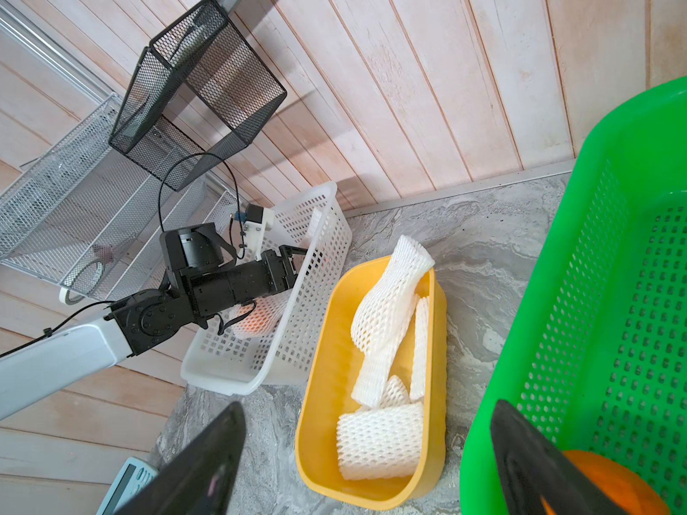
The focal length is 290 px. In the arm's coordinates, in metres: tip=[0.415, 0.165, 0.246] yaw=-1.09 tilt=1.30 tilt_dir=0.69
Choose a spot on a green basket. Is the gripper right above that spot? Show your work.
Green basket: at (649, 365)
Spot straight below the gripper: (542, 497)
Gap right in the picture: about 0.107 m
Gap up in the picture: about 0.069 m
Picture right, in the arm's axes = (cos(yaw), sin(yaw)) = (cos(-1.09), sin(-1.09)) = (0.462, -0.887)
Picture up, in the arm's axes = (-sin(yaw), cos(yaw)) = (0.887, 0.462)
Move = gap right * picture right + gap up * picture up = 0.107 * (0.462, -0.887) + 0.069 * (0.887, 0.462) = (0.111, -0.063) m
New position = tip + move = (0.415, 0.165) + (0.111, -0.063) = (0.526, 0.102) m
Length of the move = sqrt(0.111^2 + (-0.063)^2) = 0.128 m
Lined up (within 0.02 m)? 0.128 >= 0.02, so no
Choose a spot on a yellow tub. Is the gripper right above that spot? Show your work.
Yellow tub: at (337, 363)
Spot straight below the gripper: (542, 497)
Gap right in the picture: about -0.196 m
Gap up in the picture: about 0.138 m
Picture right, in the arm's axes = (cos(yaw), sin(yaw)) = (cos(-1.09), sin(-1.09)) = (0.462, -0.887)
Picture up, in the arm's axes = (-sin(yaw), cos(yaw)) = (0.887, 0.462)
Move = gap right * picture right + gap up * picture up = -0.196 * (0.462, -0.887) + 0.138 * (0.887, 0.462) = (0.032, 0.238) m
New position = tip + move = (0.415, 0.165) + (0.032, 0.238) = (0.447, 0.403) m
Length of the move = sqrt(0.032^2 + 0.238^2) = 0.240 m
Lined up (within 0.02 m)? 0.240 >= 0.02, so no
